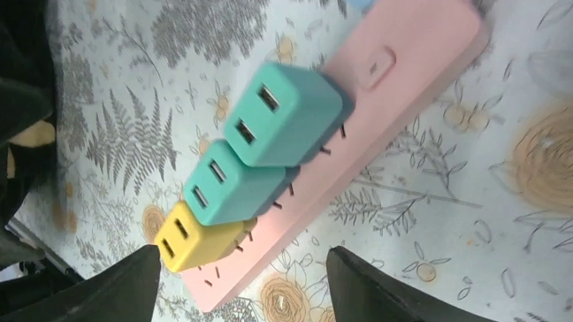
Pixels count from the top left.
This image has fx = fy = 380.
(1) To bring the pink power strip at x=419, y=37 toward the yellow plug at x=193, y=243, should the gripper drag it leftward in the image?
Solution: Yes
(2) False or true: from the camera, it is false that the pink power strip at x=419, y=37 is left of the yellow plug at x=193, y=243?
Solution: True
